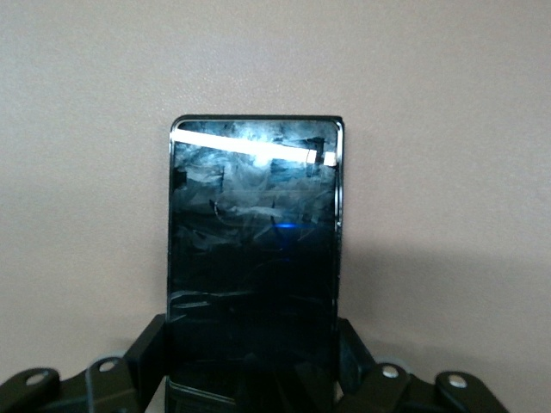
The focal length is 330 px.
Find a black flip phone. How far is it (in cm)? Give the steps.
Pixel: (255, 221)
Edge pixels: (168, 262), (338, 265)
Apparent size = √((338 - 168)² + (265 - 262)²) = 170 px
Actual size ≈ 6.9 cm
Distance = focal length × actual size / apparent size = 330 × 6.9 / 170 = 13.4 cm
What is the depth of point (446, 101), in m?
0.142
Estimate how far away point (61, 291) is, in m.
0.152
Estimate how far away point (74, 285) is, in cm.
15.1
